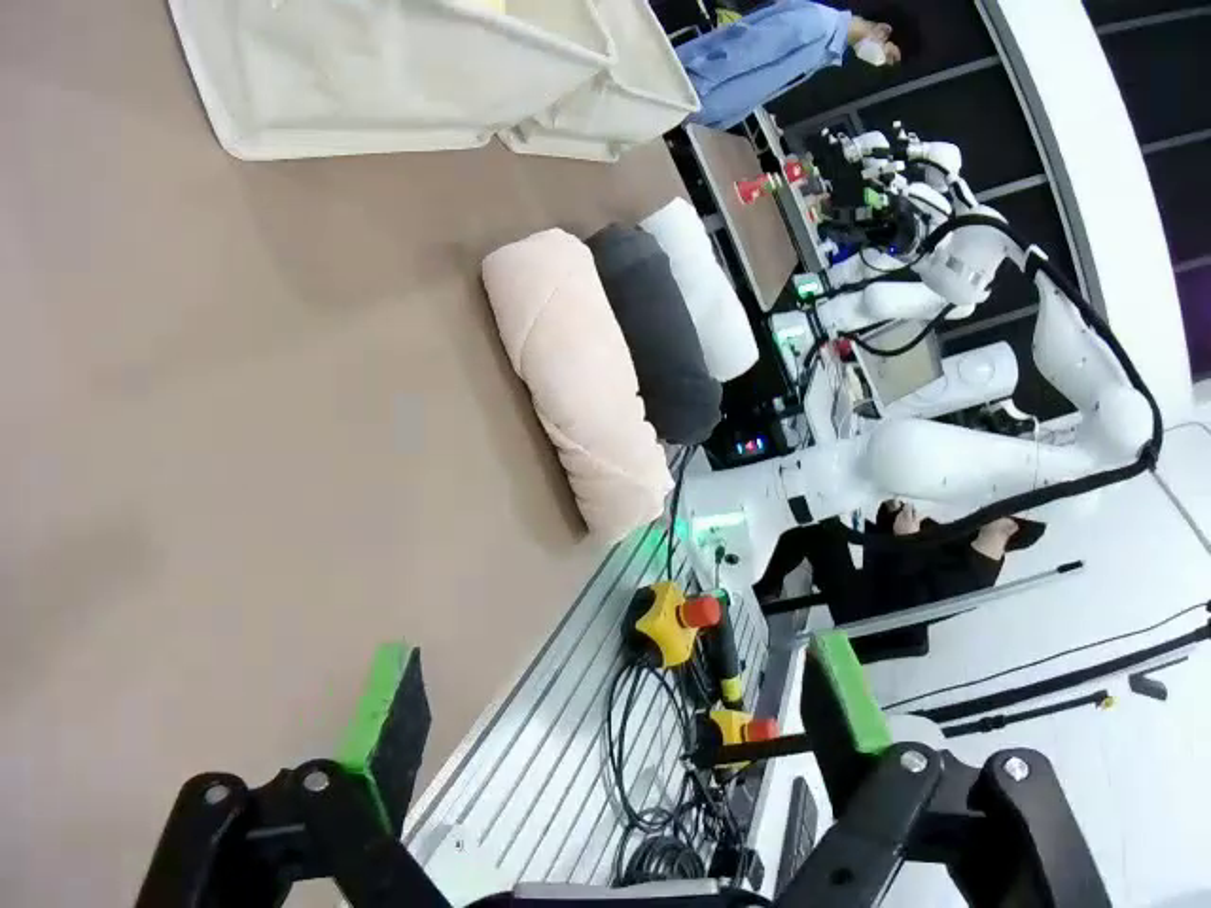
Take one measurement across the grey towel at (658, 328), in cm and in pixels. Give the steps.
Physical span ≈ 20.6 cm
Edges: (623, 227), (697, 441)
Span in the image = √((697 − 623)² + (441 − 227)²) = 226 px
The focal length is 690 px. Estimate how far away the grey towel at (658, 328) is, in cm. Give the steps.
Distance = focal length × physical span / span in the image = 690 × 20.6 / 226 = 62.9 cm
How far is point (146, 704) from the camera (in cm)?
19.7
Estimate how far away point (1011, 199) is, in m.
3.65
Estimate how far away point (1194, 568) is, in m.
2.22
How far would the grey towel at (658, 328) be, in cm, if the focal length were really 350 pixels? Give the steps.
Distance = focal length × physical span / span in the image = 350 × 20.6 / 226 = 31.9 cm
